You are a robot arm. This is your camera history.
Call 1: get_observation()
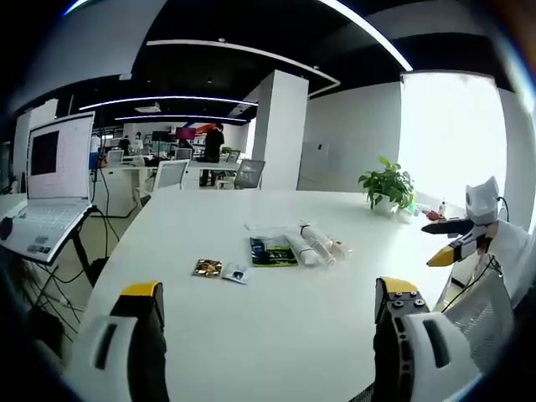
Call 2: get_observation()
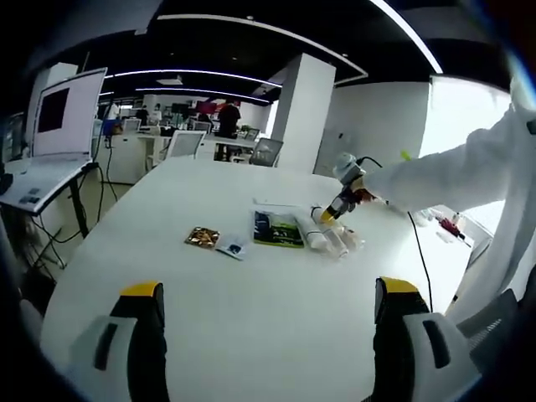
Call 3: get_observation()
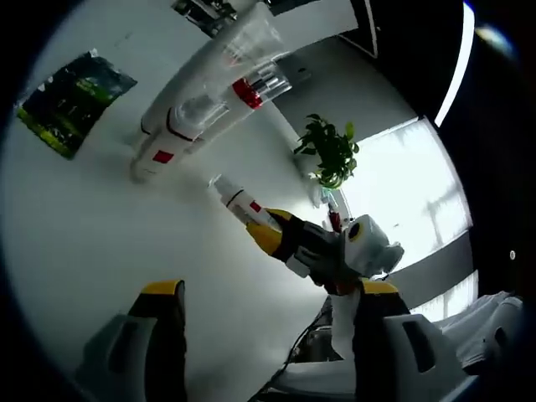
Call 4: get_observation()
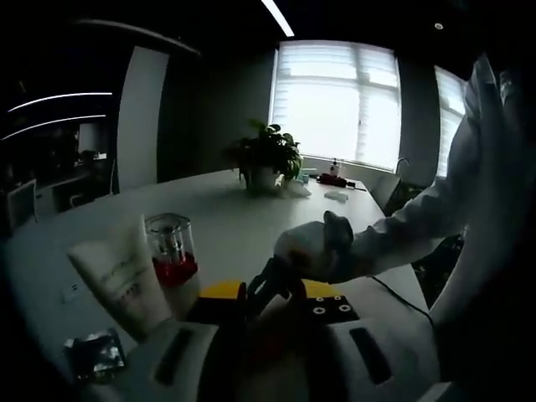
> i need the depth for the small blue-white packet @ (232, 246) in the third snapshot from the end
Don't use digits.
Thirty-five centimetres.
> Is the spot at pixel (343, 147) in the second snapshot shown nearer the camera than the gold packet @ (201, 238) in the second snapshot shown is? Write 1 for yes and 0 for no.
0
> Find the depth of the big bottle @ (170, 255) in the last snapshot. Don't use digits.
Twelve centimetres.
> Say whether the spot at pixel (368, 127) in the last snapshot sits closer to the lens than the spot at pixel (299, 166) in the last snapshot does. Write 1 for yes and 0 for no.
0
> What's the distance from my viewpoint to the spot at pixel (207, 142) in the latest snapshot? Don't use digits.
Two hundred sixty-two centimetres.
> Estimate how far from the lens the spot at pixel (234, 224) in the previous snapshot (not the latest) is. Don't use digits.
Twenty-seven centimetres.
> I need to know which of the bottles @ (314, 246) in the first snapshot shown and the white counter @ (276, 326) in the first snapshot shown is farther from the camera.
The bottles.
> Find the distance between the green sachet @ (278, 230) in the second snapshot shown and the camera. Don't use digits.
Forty-four centimetres.
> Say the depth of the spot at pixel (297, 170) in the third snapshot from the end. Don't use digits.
Three hundred fourteen centimetres.
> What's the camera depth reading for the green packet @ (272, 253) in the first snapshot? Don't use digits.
Forty-eight centimetres.
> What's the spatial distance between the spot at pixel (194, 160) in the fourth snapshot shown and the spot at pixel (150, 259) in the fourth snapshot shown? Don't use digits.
Three hundred six centimetres.
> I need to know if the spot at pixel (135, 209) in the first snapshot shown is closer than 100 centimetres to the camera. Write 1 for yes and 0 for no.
0
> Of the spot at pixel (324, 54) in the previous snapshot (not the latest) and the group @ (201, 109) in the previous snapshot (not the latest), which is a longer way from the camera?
The spot at pixel (324, 54) in the previous snapshot (not the latest).
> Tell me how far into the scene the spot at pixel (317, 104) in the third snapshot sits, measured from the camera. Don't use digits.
Two hundred forty-two centimetres.
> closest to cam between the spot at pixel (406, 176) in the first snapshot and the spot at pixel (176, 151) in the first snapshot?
The spot at pixel (406, 176) in the first snapshot.
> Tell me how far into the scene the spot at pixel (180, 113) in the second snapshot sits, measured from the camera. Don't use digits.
Four hundred nine centimetres.
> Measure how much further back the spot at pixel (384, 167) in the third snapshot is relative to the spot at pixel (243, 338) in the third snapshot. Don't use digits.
One hundred eighty-one centimetres.
